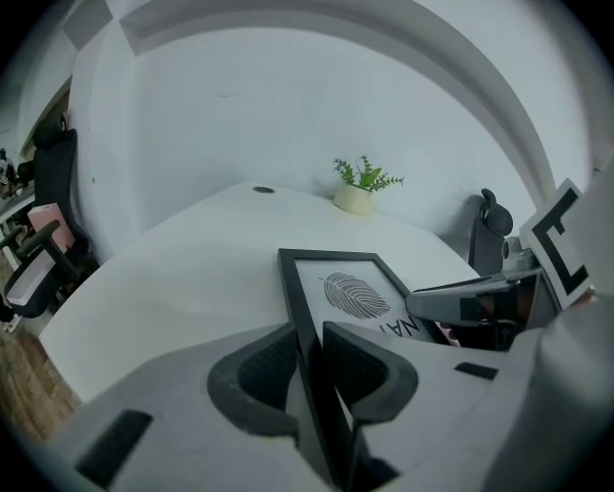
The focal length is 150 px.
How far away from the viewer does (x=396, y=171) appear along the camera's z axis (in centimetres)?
49.0

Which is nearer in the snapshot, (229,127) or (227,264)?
(227,264)

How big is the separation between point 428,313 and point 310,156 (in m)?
0.525

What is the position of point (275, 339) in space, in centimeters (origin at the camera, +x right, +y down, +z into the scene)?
(-1.8, 5.4, 8.0)

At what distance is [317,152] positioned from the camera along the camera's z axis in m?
0.471

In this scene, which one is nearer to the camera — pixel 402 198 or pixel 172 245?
pixel 172 245

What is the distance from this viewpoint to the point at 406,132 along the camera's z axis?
1.351ft

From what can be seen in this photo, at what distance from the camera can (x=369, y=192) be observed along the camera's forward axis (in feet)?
1.413

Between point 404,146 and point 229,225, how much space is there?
0.608 meters

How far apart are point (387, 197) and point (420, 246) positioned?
0.805ft

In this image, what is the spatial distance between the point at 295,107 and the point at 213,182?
393 mm

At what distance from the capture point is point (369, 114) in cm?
39.6

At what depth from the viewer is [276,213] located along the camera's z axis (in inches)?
12.48

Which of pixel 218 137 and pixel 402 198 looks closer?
pixel 218 137

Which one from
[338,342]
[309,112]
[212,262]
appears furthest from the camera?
[309,112]

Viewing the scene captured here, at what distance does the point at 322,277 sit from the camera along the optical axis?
155mm

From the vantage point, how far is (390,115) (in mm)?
390

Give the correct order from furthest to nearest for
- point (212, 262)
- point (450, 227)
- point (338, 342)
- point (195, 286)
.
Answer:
point (450, 227), point (212, 262), point (195, 286), point (338, 342)

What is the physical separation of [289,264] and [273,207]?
225 millimetres

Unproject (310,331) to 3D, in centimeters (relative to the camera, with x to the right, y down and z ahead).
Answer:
(0.3, 6.8, 11.3)

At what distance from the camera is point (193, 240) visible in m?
0.183

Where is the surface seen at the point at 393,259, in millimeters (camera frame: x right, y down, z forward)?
(164, 26, 270)

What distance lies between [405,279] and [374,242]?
0.111 metres
